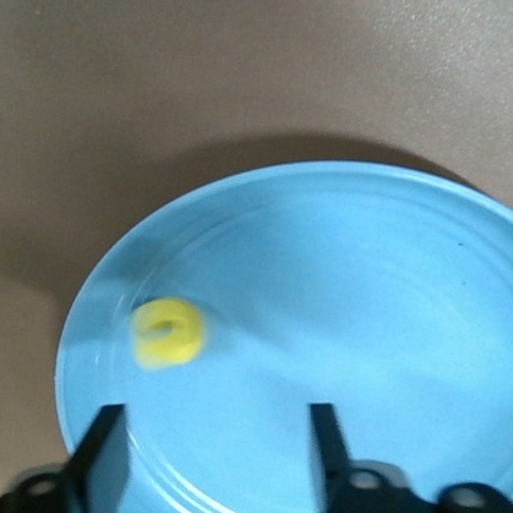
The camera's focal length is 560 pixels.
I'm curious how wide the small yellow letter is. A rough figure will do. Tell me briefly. The width across the small yellow letter works out to 0.03 metres.
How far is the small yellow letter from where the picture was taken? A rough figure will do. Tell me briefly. In camera coordinates, the small yellow letter has a depth of 0.20 metres.
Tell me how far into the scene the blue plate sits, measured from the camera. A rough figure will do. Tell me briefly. Looking through the camera, the blue plate is about 0.20 metres away.
